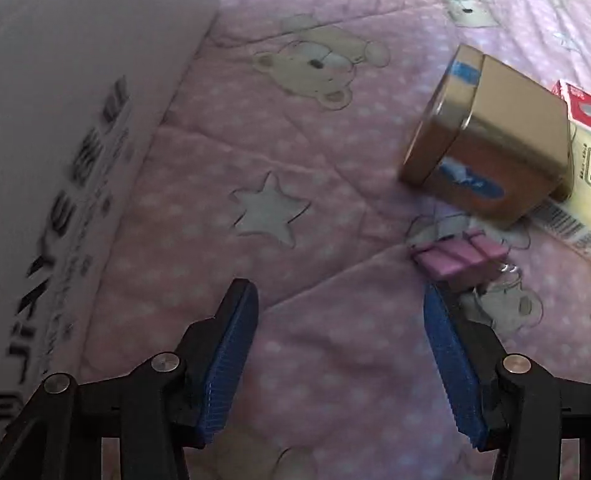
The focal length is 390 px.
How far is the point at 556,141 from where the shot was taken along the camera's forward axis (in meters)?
0.11

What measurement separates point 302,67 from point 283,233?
8.4 cm

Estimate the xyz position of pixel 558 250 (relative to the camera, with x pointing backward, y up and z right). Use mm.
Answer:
(-145, -9, 117)

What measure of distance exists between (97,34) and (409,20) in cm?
17.8

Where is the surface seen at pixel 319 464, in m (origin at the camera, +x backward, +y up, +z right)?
(-0.111, -0.074, 0.006)

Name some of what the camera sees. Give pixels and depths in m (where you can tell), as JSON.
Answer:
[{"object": "pink binder clip", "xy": [459, 259], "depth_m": 0.130}, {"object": "pink bed quilt", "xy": [343, 125], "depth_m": 0.157}, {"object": "white cardboard box", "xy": [0, 125]}]

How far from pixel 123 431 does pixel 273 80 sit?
0.15 metres

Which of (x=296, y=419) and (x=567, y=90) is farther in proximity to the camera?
(x=567, y=90)

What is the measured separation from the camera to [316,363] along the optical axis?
123 mm

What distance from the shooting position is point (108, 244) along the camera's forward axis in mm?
125

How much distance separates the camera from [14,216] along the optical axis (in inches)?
2.60

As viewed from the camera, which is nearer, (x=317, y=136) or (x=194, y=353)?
(x=194, y=353)

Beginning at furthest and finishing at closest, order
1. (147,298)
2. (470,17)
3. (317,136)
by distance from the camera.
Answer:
(470,17)
(317,136)
(147,298)

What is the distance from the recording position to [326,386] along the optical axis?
0.395 feet

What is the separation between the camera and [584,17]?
229mm

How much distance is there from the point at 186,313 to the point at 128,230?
3.8 centimetres

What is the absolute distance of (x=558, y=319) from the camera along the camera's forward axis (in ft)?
0.44

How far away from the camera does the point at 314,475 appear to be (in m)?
0.11
